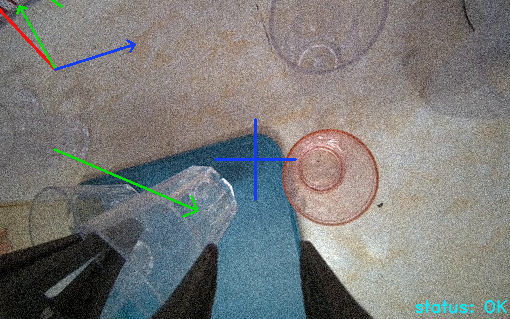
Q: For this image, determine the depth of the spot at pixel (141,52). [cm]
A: 28.8 centimetres.
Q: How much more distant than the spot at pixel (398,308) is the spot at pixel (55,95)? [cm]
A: 13.7 centimetres.
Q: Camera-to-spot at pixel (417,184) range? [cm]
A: 19.6 centimetres.
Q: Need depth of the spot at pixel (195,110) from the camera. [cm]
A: 26.4 centimetres.
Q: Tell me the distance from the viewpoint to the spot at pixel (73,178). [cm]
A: 33.0 centimetres.
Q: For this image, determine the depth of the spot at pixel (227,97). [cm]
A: 25.1 centimetres.
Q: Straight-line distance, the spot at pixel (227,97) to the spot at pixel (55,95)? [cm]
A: 35.4 centimetres.
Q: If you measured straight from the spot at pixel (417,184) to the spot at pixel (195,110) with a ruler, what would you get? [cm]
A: 29.0 centimetres.
